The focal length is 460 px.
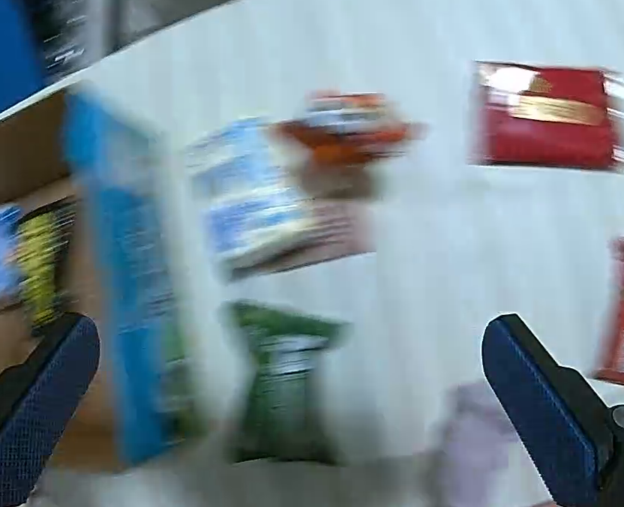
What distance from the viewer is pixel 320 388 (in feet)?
1.00

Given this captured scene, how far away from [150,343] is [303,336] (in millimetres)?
101

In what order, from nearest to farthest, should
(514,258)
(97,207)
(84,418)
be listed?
1. (97,207)
2. (514,258)
3. (84,418)

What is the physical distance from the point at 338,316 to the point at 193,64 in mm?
228

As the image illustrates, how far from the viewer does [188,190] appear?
33.6 cm

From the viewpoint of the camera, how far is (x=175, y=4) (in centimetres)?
115.8

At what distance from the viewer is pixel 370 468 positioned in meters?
0.29

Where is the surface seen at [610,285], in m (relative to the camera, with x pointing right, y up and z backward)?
(0.201, -0.029, -0.267)

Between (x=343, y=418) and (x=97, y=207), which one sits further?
(x=343, y=418)

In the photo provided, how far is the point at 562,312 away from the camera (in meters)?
0.27

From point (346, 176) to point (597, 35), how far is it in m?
0.23

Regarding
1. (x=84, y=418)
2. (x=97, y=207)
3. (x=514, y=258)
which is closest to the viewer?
(x=97, y=207)

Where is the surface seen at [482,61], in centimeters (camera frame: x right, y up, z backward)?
(12.4, 13.2, -29.5)

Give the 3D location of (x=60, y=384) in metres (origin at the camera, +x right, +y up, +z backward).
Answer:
(-0.052, -0.030, -0.086)

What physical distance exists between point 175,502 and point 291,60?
358mm

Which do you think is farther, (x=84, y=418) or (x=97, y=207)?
(x=84, y=418)

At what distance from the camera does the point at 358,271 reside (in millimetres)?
307

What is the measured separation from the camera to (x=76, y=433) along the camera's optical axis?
0.33 metres

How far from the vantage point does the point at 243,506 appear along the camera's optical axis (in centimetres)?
31.2

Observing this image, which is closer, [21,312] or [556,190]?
[556,190]

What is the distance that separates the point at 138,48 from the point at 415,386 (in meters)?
0.35

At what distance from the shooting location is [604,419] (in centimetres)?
7.0

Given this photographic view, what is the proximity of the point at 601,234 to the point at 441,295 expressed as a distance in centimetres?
12.0
